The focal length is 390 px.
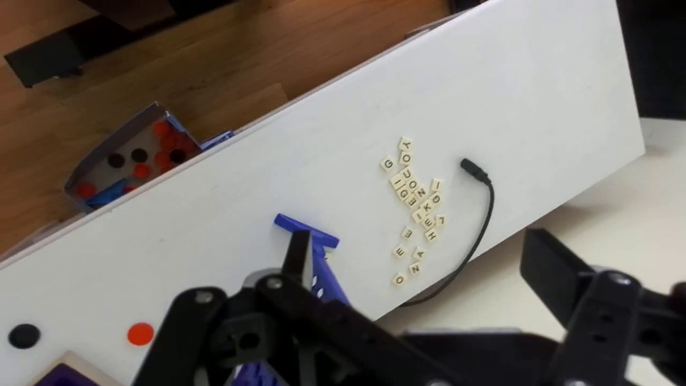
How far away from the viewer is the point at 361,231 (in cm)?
59.4

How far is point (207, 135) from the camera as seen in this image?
1095mm

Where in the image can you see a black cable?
[490,207]

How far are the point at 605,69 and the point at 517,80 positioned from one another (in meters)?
0.164

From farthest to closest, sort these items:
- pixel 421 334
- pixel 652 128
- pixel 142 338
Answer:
1. pixel 652 128
2. pixel 142 338
3. pixel 421 334

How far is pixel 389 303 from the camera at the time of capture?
642 mm

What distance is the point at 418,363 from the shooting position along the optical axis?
0.076 m

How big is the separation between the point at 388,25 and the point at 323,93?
75.8 cm

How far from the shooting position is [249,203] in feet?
1.761

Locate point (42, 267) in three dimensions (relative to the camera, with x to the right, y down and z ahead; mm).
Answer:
(-375, 88, 486)

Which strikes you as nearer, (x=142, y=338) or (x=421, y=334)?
(x=421, y=334)

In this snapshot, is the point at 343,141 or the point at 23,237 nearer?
the point at 343,141

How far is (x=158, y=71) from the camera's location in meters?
1.019

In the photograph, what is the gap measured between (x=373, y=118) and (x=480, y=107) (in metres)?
0.171

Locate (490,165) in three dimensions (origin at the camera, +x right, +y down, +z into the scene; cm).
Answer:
(23.0, -4.8, 62.5)

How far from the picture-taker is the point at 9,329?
19.40 inches

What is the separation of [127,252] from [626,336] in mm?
547

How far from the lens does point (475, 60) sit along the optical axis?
0.571 m
